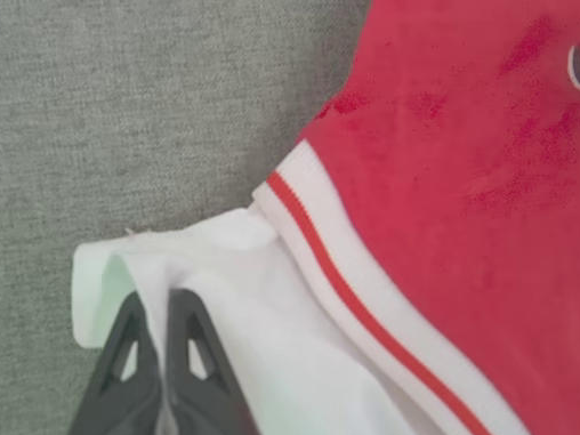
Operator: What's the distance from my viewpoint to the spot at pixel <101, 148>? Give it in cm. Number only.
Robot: 13.5
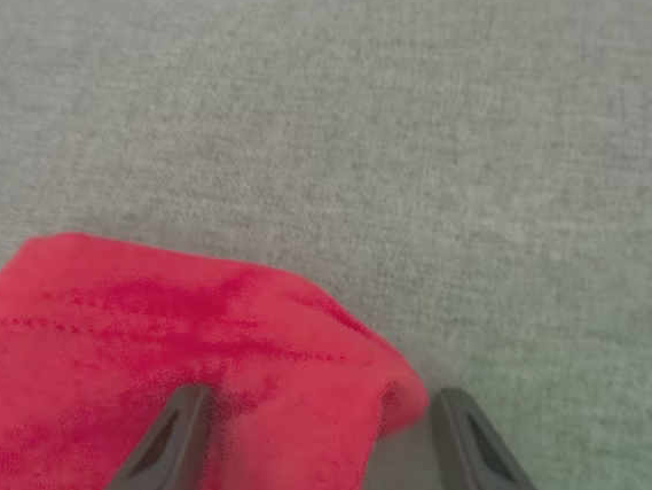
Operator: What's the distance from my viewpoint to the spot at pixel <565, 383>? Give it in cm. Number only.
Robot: 9.5
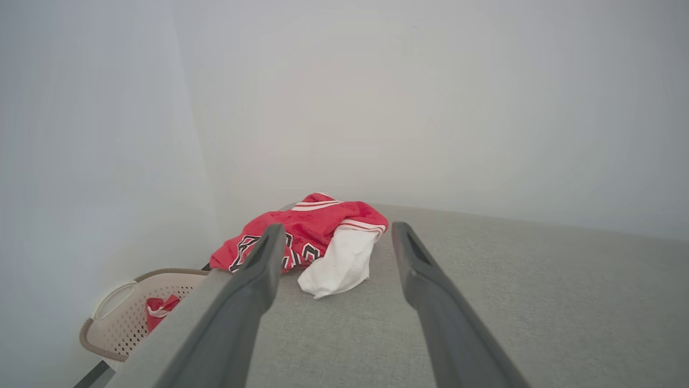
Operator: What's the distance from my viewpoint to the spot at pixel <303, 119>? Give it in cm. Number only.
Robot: 65.2
